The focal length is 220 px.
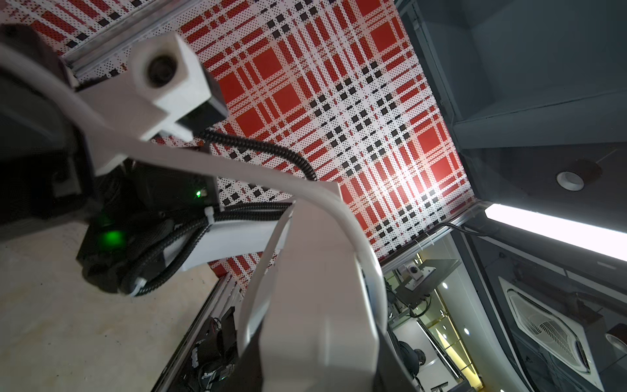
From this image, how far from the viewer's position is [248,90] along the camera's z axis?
2.329 ft

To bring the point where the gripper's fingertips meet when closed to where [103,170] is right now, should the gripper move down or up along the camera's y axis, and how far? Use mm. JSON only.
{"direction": "up", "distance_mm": 64}

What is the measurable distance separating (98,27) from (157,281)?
76.5 centimetres

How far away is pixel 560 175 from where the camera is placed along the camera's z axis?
1658 mm

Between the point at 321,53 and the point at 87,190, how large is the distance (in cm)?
74.3

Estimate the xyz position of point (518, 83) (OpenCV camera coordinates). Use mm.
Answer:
(2236, -1145, 2439)

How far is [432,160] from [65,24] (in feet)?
3.695

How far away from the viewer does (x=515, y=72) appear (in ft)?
7.921

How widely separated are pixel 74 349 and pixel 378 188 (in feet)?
2.577

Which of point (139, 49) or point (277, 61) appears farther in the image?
point (277, 61)

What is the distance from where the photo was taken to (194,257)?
0.810 feet

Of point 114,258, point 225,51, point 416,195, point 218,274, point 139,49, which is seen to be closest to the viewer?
point 139,49

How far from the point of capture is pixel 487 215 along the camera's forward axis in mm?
748

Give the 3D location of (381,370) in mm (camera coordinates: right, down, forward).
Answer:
(19, 50, 66)

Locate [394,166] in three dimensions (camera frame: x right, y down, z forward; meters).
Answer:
(0.282, -0.094, 0.798)

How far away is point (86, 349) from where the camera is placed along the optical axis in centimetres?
32.5

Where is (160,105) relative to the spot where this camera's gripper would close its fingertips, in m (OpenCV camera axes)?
(-0.089, -0.097, 0.030)

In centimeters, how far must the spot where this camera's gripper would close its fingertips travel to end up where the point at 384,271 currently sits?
80.7

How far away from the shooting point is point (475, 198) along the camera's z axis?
850mm

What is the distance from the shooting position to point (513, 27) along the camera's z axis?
225.2 centimetres

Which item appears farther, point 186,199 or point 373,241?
point 373,241

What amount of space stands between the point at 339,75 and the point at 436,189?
1.720 ft

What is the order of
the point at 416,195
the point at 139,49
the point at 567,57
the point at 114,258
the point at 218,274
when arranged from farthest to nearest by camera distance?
1. the point at 567,57
2. the point at 416,195
3. the point at 218,274
4. the point at 114,258
5. the point at 139,49

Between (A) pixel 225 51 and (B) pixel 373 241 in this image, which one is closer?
(A) pixel 225 51

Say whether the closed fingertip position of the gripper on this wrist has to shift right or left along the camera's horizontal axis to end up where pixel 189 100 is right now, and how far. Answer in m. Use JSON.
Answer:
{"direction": "left", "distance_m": 0.075}

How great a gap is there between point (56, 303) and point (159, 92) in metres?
0.408

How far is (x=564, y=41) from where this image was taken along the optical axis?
1933mm
